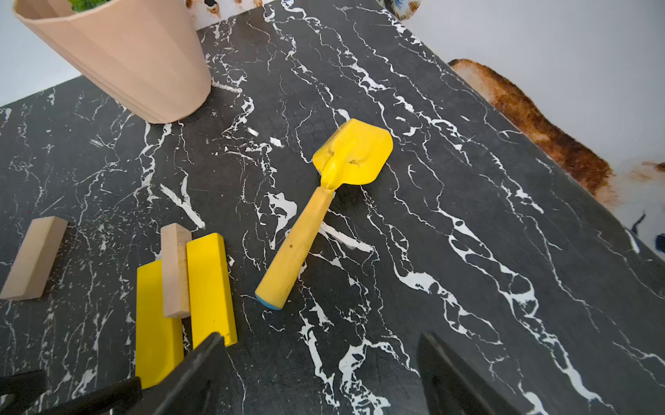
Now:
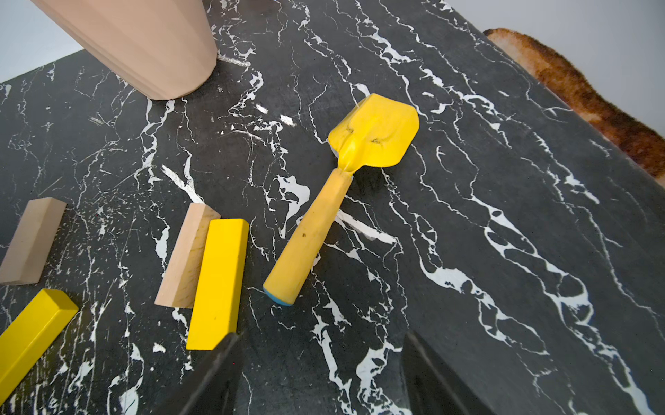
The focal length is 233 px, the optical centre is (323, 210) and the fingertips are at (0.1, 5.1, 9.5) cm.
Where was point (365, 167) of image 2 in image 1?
[345, 185]
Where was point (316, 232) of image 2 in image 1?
[301, 243]
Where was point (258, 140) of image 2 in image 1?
[249, 160]
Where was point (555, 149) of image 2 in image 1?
[508, 166]
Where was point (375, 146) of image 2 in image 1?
[353, 167]
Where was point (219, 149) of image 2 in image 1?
[214, 169]
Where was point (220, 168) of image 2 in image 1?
[214, 187]
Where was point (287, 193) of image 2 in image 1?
[276, 209]
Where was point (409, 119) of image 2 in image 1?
[383, 141]
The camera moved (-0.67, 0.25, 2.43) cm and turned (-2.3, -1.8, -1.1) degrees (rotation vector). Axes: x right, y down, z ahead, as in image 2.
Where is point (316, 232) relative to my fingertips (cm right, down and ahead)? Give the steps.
Same point in image 1: (301, 243)
Lens distortion: small
Without the rotation = (301, 243) rotated by (2.3, 1.8, 1.1) degrees = (308, 233)
Parallax in x = 308 - 316 = -8 px, too small to triangulate
Depth: about 16.8 cm
Right of the camera = (x - centre x) * depth / focal length = (316 - 323) * 16.8 / 233 = -0.5 cm
Down from the camera = (y - centre y) * depth / focal length = (232 - 210) * 16.8 / 233 = 1.6 cm
From the fingertips = (right, down, depth) - fingertips = (-0.5, 1.6, 16.8) - (0.1, 5.1, 9.5) = (-0.6, -3.5, 7.3) cm
Between the fingers? no
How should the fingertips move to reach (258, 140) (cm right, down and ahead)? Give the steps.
Same point in image 1: (249, 160)
Lens distortion: small
Without the rotation = (249, 160) rotated by (2.3, 1.8, 1.1) degrees = (257, 149)
Parallax in y = 149 - 140 = 9 px, too small to triangulate
Depth: about 24.0 cm
Right of the camera: about -6.7 cm
Down from the camera: about -6.7 cm
From the fingertips = (right, down, depth) - fingertips = (-6.7, -6.7, 24.0) - (0.1, 5.1, 9.5) = (-6.8, -11.8, 14.5) cm
Between the fingers? no
